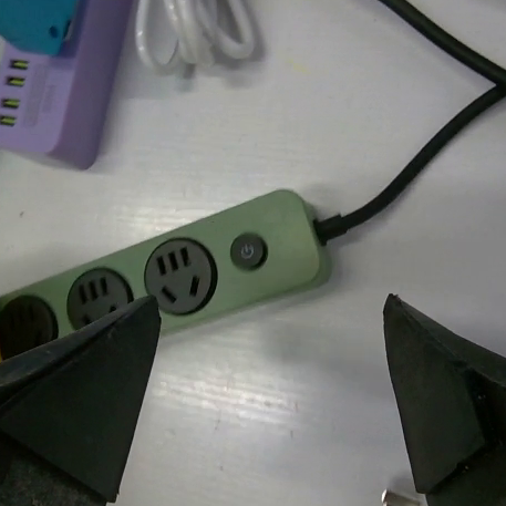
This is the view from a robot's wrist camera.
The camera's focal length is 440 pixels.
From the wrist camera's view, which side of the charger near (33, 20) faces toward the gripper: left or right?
Right.
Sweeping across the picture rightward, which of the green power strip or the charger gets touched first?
The charger.
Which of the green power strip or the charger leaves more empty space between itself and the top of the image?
The green power strip.
